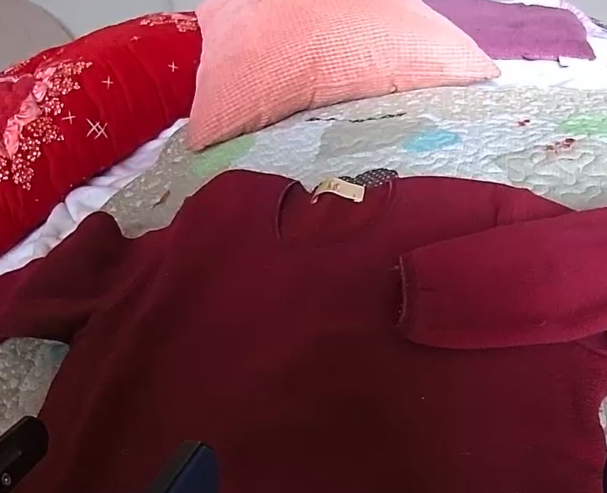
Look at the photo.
Depth-wise, pixel (223,332) or pixel (384,13): which comes first?
A) pixel (384,13)
B) pixel (223,332)
Answer:
B
Compare pixel (86,250) with pixel (527,315): which one is closer to the camera?
A) pixel (527,315)
B) pixel (86,250)
Answer:
A
Distance between pixel (384,13) and pixel (223,332) please
A) 47 cm
B) 93 cm
Answer:
A
what is distance of pixel (175,39) to the camera
A) 110 cm
B) 72 cm
Answer:
B
If I drew a straight line from pixel (86,250) to pixel (175,39), how long would it be?
A) 108 cm
B) 50 cm
C) 236 cm
Answer:
B
Say whether pixel (172,485) is located less than 6 cm from the camera that shot this.
A) No
B) Yes
Answer:
A
need distance pixel (527,315) to pixel (256,96)
A) 21 cm
B) 5 cm
C) 10 cm
D) 43 cm
Answer:
D
What's the distance to pixel (256,96) from the camera position?
A) 117 cm
B) 250 cm
C) 55 cm
Answer:
C
